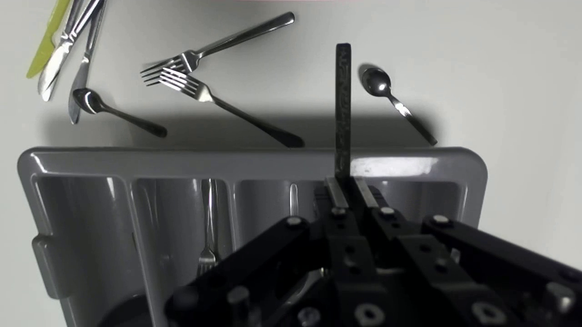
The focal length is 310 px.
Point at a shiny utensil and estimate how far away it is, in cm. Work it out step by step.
Location: (183, 62)
Edge pixels: (144, 79), (294, 18)
Apparent span = √((294 − 144)² + (79 − 18)²) = 162 px
True span ≈ 21.2 cm
Distance from the camera = focal length × true span ÷ apparent span = 310 × 21.2 ÷ 162 = 40.6 cm
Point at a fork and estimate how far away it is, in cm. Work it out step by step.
Location: (174, 80)
Edge pixels: (162, 72), (304, 144)
Apparent span = √((304 − 162)² + (144 − 72)²) = 159 px
True span ≈ 20.8 cm
Distance from the camera = focal length × true span ÷ apparent span = 310 × 20.8 ÷ 159 = 40.6 cm
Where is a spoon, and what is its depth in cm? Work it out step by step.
Location: (87, 99)
Edge pixels: (72, 92), (158, 137)
Apparent span = √((158 − 72)² + (137 − 92)²) = 97 px
True span ≈ 12.9 cm
Distance from the camera = focal length × true span ÷ apparent span = 310 × 12.9 ÷ 97 = 41.2 cm
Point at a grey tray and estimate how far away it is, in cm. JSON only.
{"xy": [114, 196], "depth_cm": 46.4}
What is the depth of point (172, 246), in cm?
45.2
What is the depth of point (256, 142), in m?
0.427
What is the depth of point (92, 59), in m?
0.414
